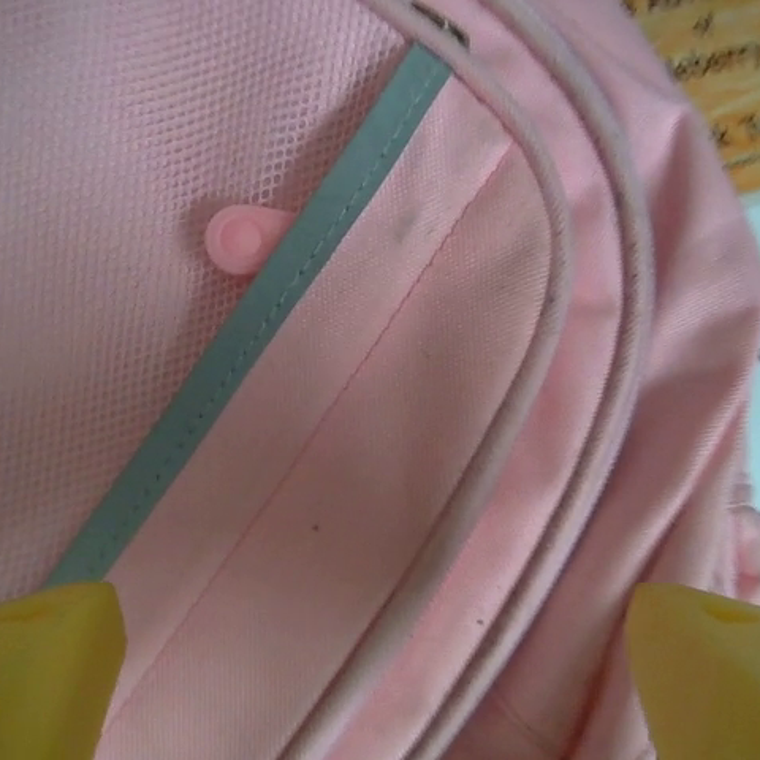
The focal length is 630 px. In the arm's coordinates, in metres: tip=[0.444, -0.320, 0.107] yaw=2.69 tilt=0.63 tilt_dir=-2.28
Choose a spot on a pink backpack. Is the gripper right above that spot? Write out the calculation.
Pink backpack: pixel (374, 475)
Where the gripper would land: (347, 580)
Error right in the image ≈ 0.006 m
Error up in the image ≈ 0.021 m
Image right, in the arm's axes = (cos(yaw), sin(yaw)) = (cos(2.69), sin(2.69)) = (-0.900, 0.436)
Image up, in the arm's axes = (-sin(yaw), cos(yaw)) = (-0.436, -0.900)
Move = error right × image right + error up × image up = 0.006 × (-0.900, 0.436) + 0.021 × (-0.436, -0.900) = (-0.015, -0.016) m
Goal = tip + move = (0.444, -0.320) + (-0.015, -0.016) = (0.429, -0.336) m
Length of the move = √((-0.015)² + (-0.016)²) = 0.022 m
Lined up (within 0.02 m)? 0.022 ≥ 0.02, so no
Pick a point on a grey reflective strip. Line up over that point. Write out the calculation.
Grey reflective strip: pixel (391, 122)
Where the gripper would land: (347, 580)
Error right in the image ≈ 0.006 m
Error up in the image ≈ 0.088 m
Image right, in the arm's axes = (cos(yaw), sin(yaw)) = (cos(2.69), sin(2.69)) = (-0.900, 0.436)
Image up, in the arm's axes = (-sin(yaw), cos(yaw)) = (-0.436, -0.900)
Move = error right × image right + error up × image up = 0.006 × (-0.900, 0.436) + 0.088 × (-0.436, -0.900) = (-0.044, -0.077) m
Goal = tip + move = (0.444, -0.320) + (-0.044, -0.077) = (0.400, -0.397) m
Length of the move = √((-0.044)² + (-0.077)²) = 0.089 m
Lined up to begin with (within 0.02 m)? 0.089 ≥ 0.02, so no
